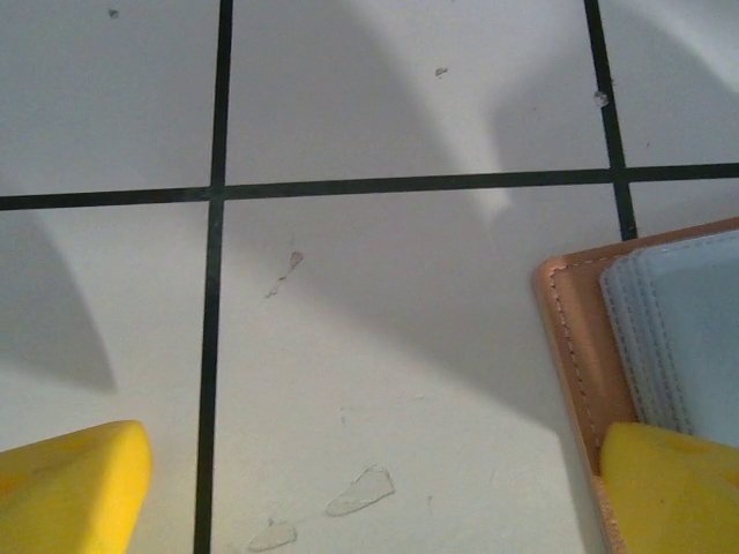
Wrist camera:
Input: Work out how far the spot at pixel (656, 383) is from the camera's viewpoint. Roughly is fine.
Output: ~4 in
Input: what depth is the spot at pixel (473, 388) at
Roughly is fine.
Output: ~4 in
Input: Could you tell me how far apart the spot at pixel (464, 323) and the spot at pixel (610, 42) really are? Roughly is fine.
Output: ~3 in
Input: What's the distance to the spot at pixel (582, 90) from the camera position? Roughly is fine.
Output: ~5 in
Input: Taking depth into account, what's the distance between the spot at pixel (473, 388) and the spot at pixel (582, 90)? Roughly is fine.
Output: ~3 in
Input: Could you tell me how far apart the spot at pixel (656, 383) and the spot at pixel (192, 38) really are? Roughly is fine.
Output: ~6 in
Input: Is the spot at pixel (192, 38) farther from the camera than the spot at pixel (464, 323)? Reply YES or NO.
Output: YES
